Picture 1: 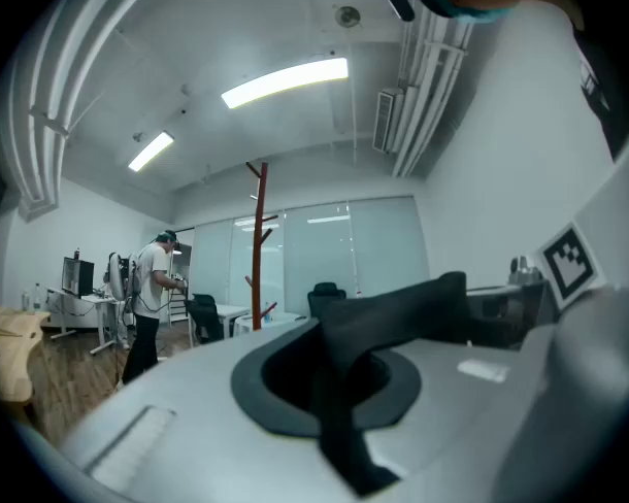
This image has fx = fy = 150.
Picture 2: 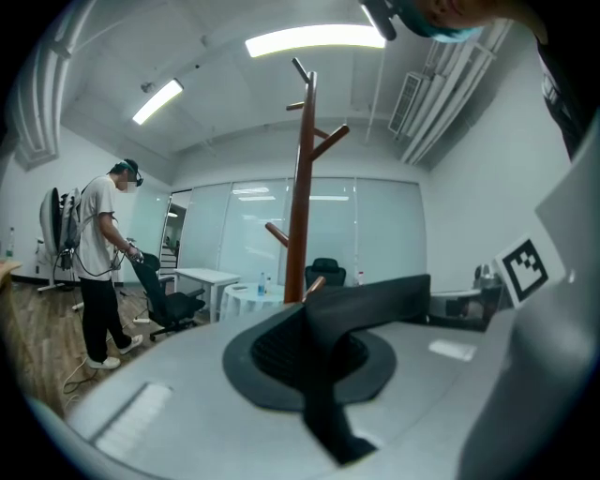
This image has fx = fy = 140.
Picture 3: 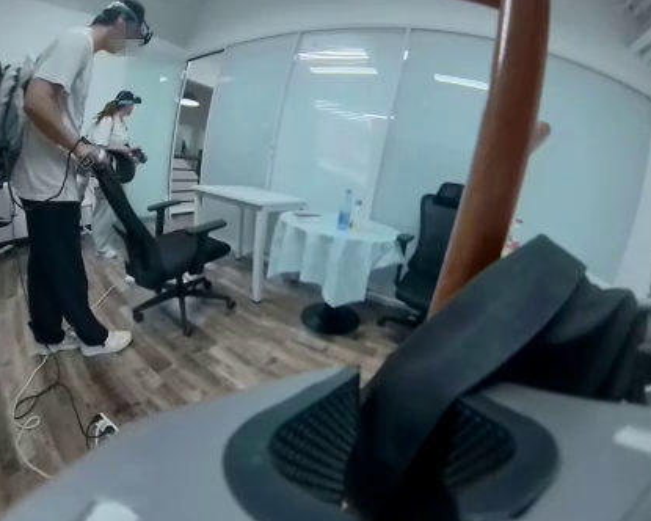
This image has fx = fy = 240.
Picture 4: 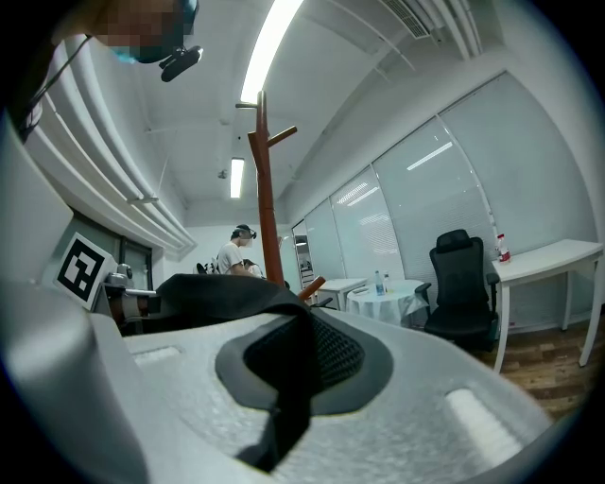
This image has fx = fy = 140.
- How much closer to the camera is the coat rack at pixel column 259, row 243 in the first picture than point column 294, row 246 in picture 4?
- 3.90 meters
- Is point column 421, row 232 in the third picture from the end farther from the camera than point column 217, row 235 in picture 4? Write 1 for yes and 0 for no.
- 0
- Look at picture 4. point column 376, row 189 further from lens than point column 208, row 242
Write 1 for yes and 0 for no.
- 0
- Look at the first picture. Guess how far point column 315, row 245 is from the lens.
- 2.43 meters
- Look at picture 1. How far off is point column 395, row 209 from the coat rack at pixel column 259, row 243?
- 2.41 meters
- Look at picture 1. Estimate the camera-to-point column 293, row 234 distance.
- 2.54 meters
